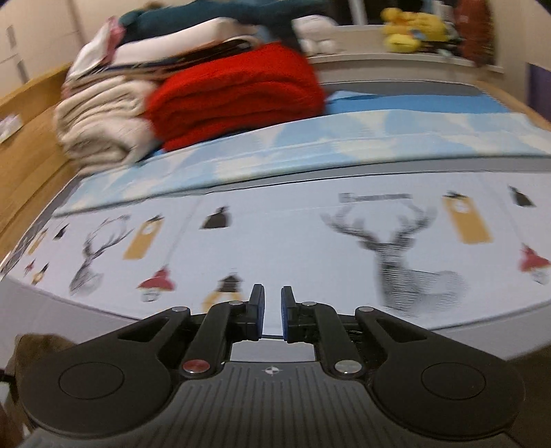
The point at x=370, y=289 vs the point at x=464, y=176, which is nearer the lens?
The point at x=370, y=289
Determine the distance from the bed at x=310, y=248 to the point at x=292, y=173. A rough figure will do.
0.22 meters
Compare the point at x=61, y=184 with the bed at x=310, y=248: which one is closer to the camera?
The bed at x=310, y=248
Can you measure the point at x=370, y=289 to the point at x=61, y=184? A rough figure will do.
1.35 meters
Can you measure the point at x=332, y=218 to the point at x=464, y=176? A rough figure will do.
0.31 meters
